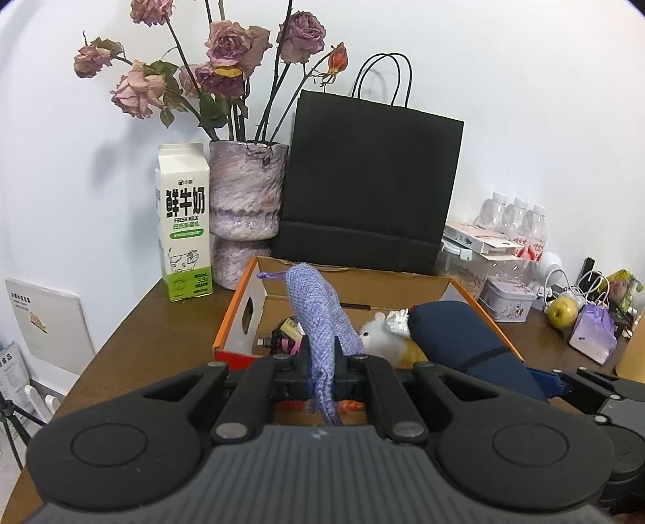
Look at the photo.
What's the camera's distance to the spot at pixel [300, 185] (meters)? 0.422 m, roughly.
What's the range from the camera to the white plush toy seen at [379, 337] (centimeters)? 33.8 cm from the camera.
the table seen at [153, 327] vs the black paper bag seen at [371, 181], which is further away The more distant is the black paper bag.
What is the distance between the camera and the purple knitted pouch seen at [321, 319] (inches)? I'd say 4.9 in.
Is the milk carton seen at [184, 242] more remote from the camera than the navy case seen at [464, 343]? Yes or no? Yes
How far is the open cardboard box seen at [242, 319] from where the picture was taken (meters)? 0.328 m from the camera.
